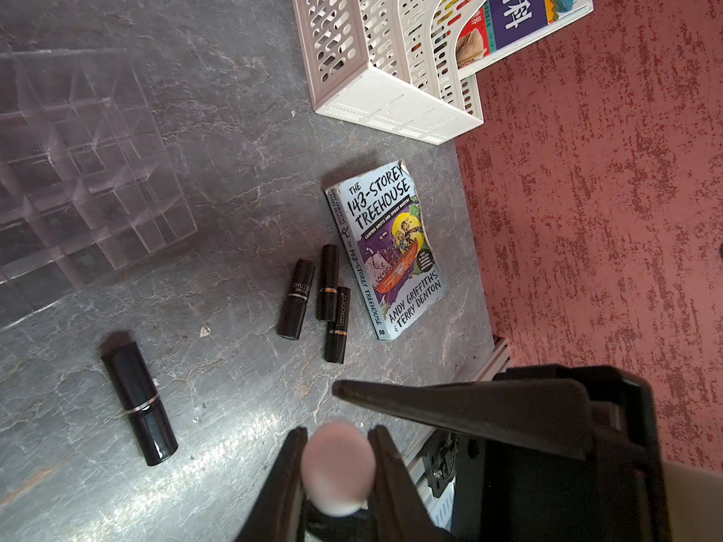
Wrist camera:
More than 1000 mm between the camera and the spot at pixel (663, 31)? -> Nope
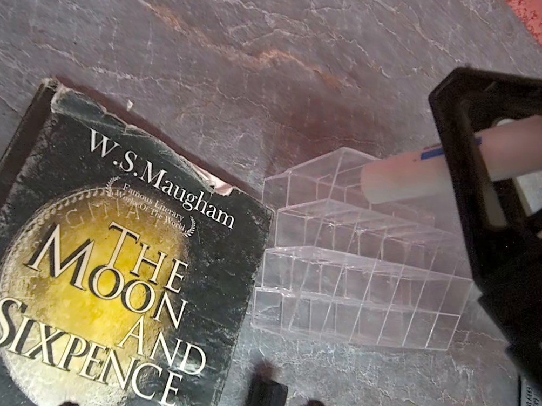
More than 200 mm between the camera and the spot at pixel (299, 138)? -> Yep
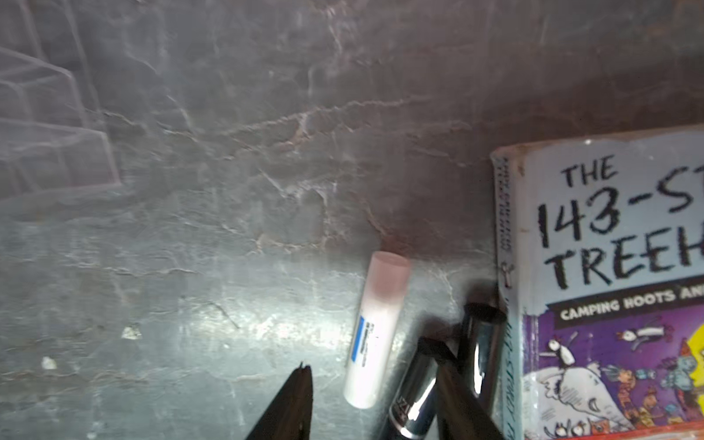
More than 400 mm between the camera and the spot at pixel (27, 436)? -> Nope
